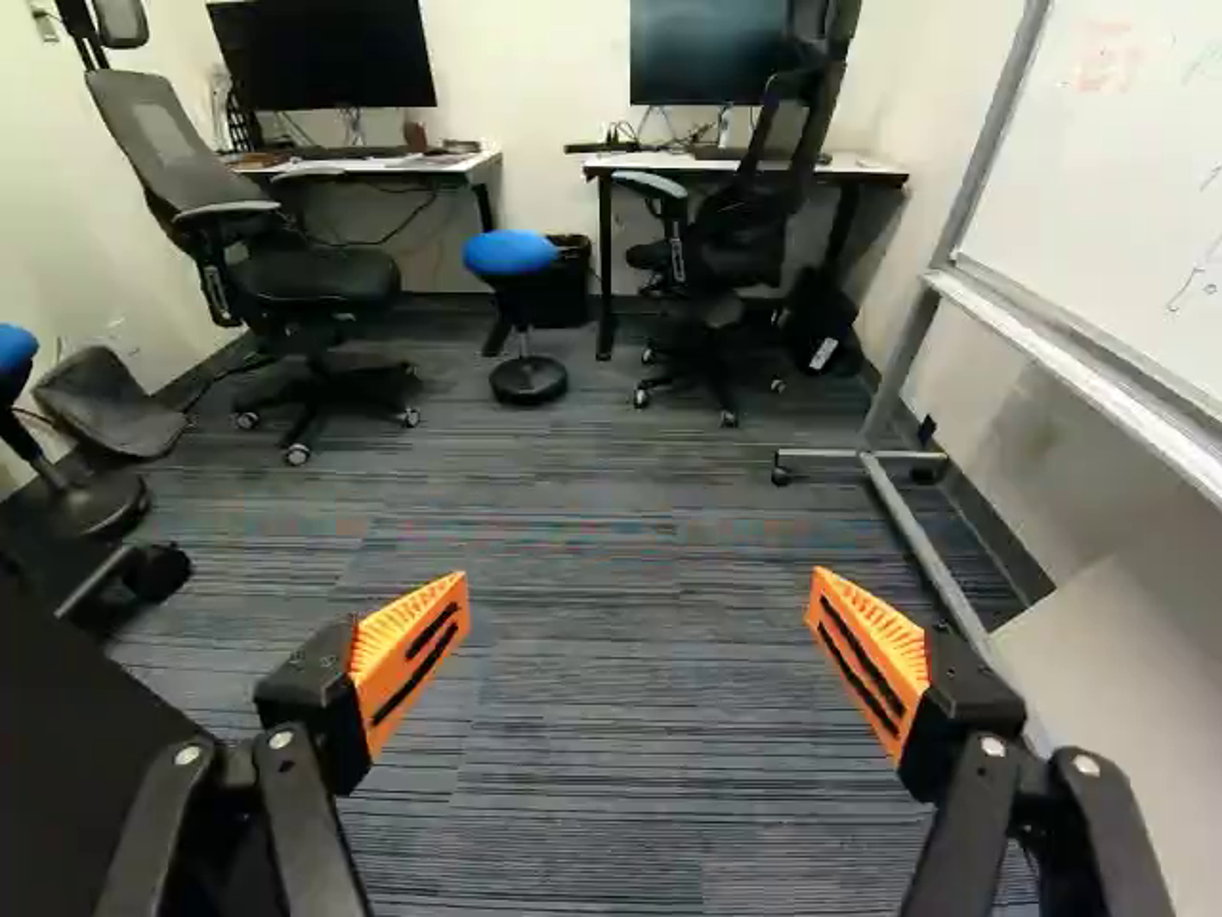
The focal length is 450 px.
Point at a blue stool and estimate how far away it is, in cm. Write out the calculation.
Position in the image: (510, 258)
Opposite edges: (511, 232), (521, 404)
Size in the image = √((521 − 511)² + (404 − 232)²) = 172 px
True size ≈ 60.6 cm
Depth = focal length × true size ÷ size in the image = 450 × 60.6 ÷ 172 = 158.5 cm
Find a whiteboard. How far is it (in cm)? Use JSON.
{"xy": [1096, 220], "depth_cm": 68.9}
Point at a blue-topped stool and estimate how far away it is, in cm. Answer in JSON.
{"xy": [117, 511], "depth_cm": 123.0}
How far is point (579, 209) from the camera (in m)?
2.26
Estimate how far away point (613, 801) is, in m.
0.82
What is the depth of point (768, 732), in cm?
91.3
